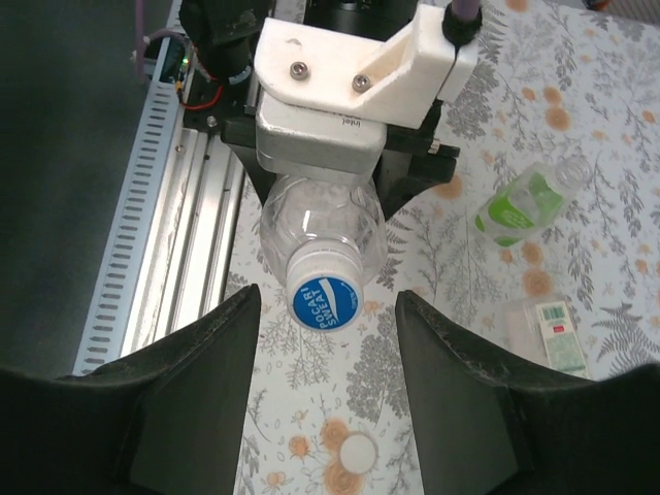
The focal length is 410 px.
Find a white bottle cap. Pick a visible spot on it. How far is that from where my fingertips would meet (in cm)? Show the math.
Where the fingertips would meet: at (327, 298), depth ~ 14.9 cm
White bottle cap: at (324, 270), depth ~ 14.5 cm
Forward = object depth - fingertip depth = 14.5 - 14.9 = -0.4 cm
Right of the fingertips ~ -0.1 cm
Down from the fingertips ~ -1.0 cm
Straight-line distance = sqrt(forward**2 + right**2 + down**2) = sqrt((-0.4)**2 + (-0.1)**2 + (-1.0)**2) = 1.1 cm
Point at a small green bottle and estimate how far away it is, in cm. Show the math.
Position in the image: (539, 195)
Edges: (517, 177), (552, 220)
Apparent span = sqrt((552 - 517)**2 + (220 - 177)**2) = 55 px
Actual span ~ 5.7 cm
Depth = focal length * actual span / apparent span = 410 * 5.7 / 55 = 42.5 cm
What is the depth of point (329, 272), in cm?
14.5
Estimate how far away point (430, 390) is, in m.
0.10
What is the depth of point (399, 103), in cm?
12.1
